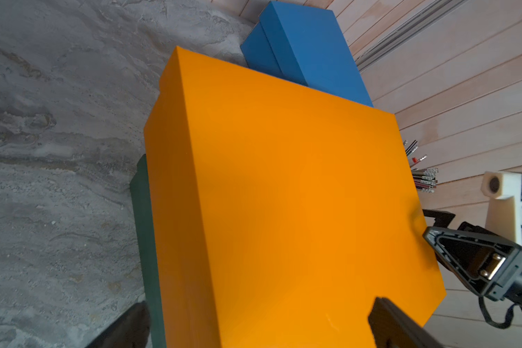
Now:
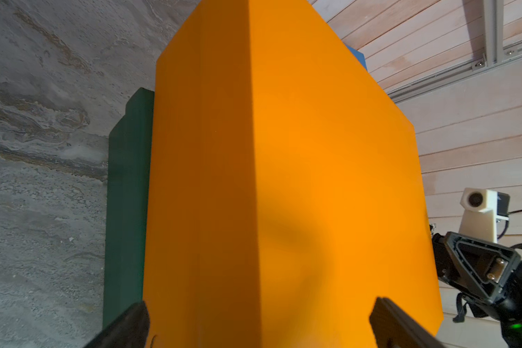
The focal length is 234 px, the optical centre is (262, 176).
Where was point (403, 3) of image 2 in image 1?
out of view
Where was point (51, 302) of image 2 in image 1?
[43, 275]
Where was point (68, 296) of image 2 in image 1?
[57, 269]
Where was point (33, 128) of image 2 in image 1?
[6, 134]
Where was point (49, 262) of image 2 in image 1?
[37, 242]
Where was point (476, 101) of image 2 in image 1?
[469, 29]
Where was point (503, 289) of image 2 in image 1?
moved
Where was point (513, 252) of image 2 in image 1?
moved
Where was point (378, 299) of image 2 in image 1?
on the gripper
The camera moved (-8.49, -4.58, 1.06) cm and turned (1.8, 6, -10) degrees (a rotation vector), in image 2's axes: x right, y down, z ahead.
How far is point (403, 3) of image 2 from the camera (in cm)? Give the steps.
Match in image 1: out of view, so can't triangulate
Depth ≈ 51.6 cm
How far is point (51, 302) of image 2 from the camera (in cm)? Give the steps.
Match in image 1: (43, 275)
Lens distortion: small, but non-square pixels can throw off triangulation
Depth ≈ 21.7 cm
